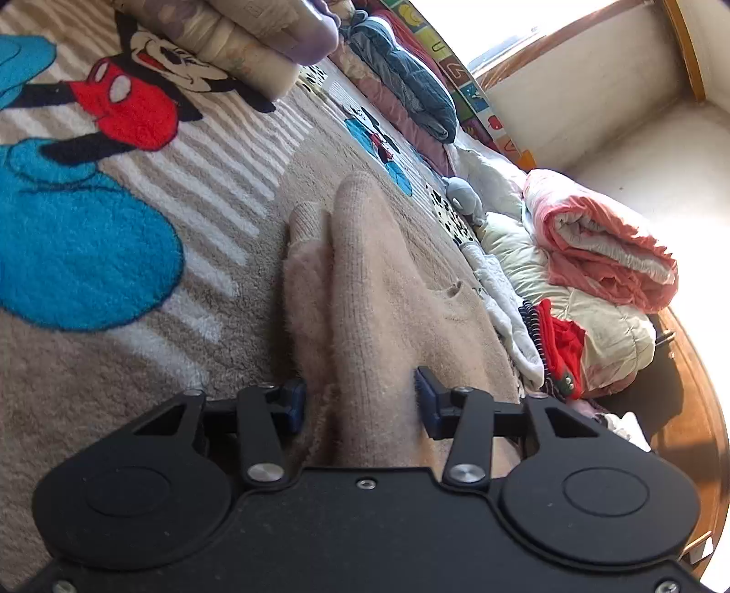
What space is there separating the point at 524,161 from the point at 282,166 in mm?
1774

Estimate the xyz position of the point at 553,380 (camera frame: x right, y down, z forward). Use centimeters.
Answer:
(36.9, 16.9, 58.6)

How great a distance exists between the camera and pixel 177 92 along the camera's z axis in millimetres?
180

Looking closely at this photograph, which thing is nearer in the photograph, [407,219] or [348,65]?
[407,219]

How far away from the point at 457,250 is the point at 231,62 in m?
0.512

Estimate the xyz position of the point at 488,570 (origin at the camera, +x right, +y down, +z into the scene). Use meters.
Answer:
(0.018, 0.042, 0.036)

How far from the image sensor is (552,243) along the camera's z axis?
0.867 m

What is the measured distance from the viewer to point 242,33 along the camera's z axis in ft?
0.750

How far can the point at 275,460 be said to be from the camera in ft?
0.209

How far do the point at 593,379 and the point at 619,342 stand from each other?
0.408 feet

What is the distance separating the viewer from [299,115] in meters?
0.343

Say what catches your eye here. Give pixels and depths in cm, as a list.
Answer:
- rolled pink quilt [602,241]: 80.8 cm
- Mickey Mouse blanket [91,247]: 9.4 cm
- beige knit sweater [365,282]: 14.3 cm

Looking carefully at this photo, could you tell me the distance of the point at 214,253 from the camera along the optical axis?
0.146 metres

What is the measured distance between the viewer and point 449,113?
1.095 m

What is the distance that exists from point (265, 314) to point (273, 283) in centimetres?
2.1

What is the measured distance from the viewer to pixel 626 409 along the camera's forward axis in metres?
0.813

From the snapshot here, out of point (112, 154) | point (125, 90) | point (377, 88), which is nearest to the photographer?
point (112, 154)

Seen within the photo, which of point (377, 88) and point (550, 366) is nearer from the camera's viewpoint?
point (550, 366)
